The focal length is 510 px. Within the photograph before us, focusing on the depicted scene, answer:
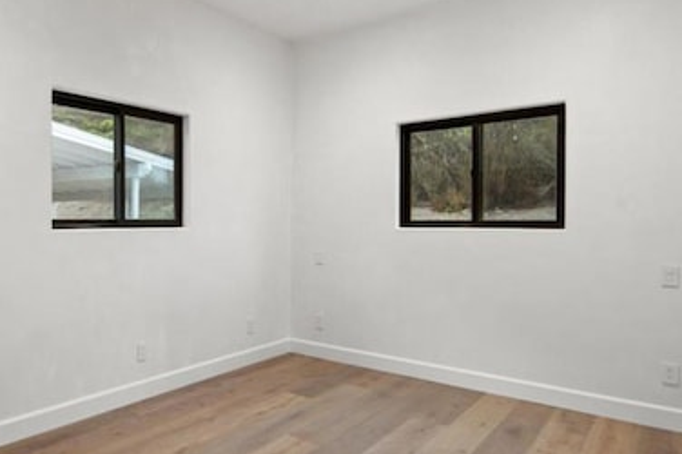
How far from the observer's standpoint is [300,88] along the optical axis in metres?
4.78

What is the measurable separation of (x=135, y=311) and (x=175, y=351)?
47 cm

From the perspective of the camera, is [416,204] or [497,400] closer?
[497,400]

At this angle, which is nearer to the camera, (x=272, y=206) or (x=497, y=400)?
(x=497, y=400)

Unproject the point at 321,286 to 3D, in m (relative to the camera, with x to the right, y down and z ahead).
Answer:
(-0.18, 0.54, 4.62)

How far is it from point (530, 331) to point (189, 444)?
2.35 m

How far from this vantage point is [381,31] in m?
4.28

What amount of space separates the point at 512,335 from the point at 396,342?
955 mm

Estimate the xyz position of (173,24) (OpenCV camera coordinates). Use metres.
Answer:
(-1.24, -1.48, 3.68)

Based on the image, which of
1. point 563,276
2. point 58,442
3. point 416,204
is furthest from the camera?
point 416,204

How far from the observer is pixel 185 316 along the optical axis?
3.80 metres

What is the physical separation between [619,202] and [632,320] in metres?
0.74

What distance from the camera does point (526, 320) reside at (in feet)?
11.8

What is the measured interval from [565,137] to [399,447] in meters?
2.27

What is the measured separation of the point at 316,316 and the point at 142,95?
2.40 meters

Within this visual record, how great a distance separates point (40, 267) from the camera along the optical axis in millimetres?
2912

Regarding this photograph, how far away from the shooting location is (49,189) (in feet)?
9.71

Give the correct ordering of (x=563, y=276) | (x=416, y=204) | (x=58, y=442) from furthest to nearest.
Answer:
(x=416, y=204), (x=563, y=276), (x=58, y=442)

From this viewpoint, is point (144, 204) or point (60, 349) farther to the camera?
point (144, 204)

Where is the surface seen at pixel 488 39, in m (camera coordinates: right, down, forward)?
(1.07, -1.36, 3.75)

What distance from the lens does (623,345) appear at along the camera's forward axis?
3.25 metres

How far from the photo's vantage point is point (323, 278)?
461cm

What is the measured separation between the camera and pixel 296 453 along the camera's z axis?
272cm
